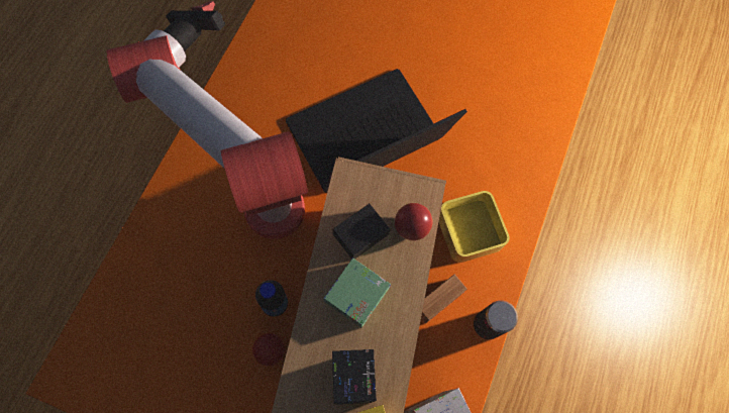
- What's the depth of the can @ x=496, y=320 in this frame (metres)? Leave out the unit.
= 1.20
- What's the depth of the bin @ x=473, y=226 in this frame (metres)? Leave out the unit.
= 1.39
- What's the depth of the laptop @ x=367, y=125 in this frame (metres)? Leave out the unit.
= 1.45
- What's the depth of point x=607, y=218 in this frame (metres)? Leave out the unit.
= 2.11
- What's the depth of point x=452, y=242 in this frame (metres)? Leave out the unit.
= 1.32
- What's the depth of the ball @ x=413, y=221 in this frame (metres)? Leave out the unit.
= 1.01
- Now find how far the ball @ x=413, y=221 is from the bin @ x=473, y=226. Use metres. Leave out the unit.
= 0.42
